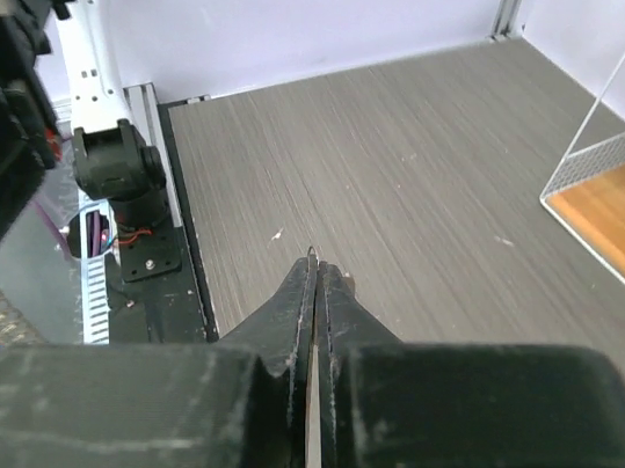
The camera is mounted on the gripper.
Input: In this image, which is closer: the point at x=312, y=291 or the point at x=206, y=162?
Output: point at x=312, y=291
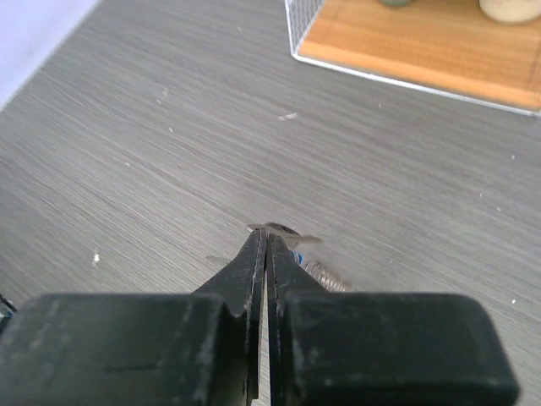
Input: In this image, which is closer: the point at x=366, y=185 or the point at x=210, y=354?
Output: point at x=210, y=354
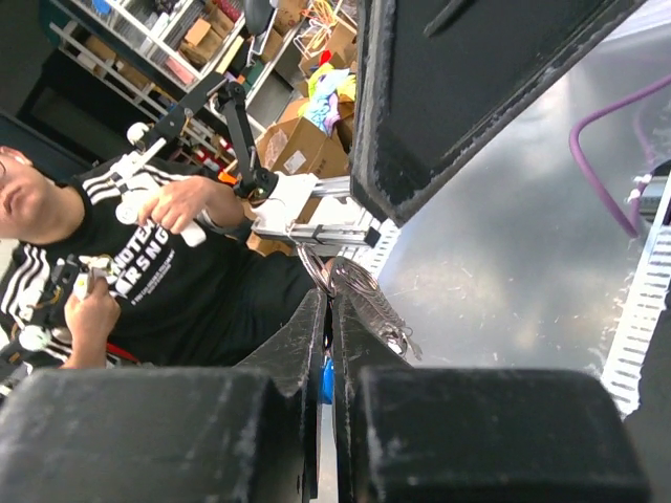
Input: In this image, which is closer: the point at x=216, y=147 or the point at x=257, y=174?
Output: point at x=257, y=174
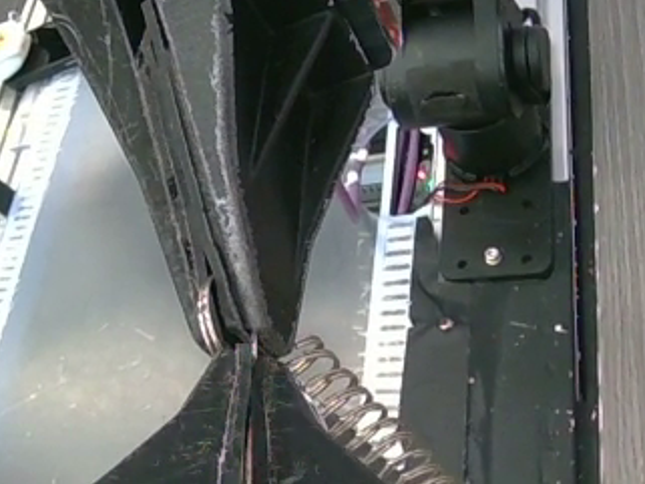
Input: In this image, which is closer: the point at x=201, y=161 or the point at x=641, y=75?
Output: point at x=201, y=161
